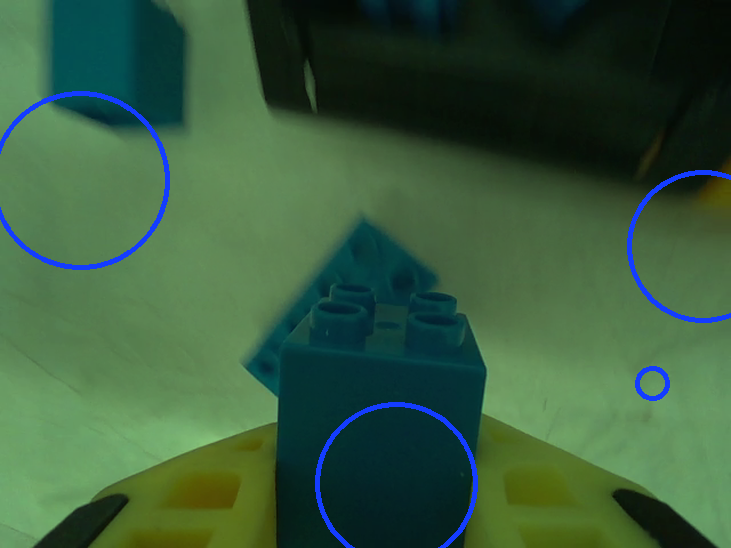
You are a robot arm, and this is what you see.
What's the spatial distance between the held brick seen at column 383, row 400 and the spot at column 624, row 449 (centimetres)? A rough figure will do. 12
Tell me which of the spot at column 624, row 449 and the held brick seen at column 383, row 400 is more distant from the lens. spot at column 624, row 449
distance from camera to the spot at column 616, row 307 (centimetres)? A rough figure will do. 14
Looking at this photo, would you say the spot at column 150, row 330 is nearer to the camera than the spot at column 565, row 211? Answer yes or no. no
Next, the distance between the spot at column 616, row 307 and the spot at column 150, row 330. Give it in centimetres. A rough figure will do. 17
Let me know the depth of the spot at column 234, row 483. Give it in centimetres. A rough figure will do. 7
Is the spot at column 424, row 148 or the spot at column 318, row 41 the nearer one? spot at column 318, row 41
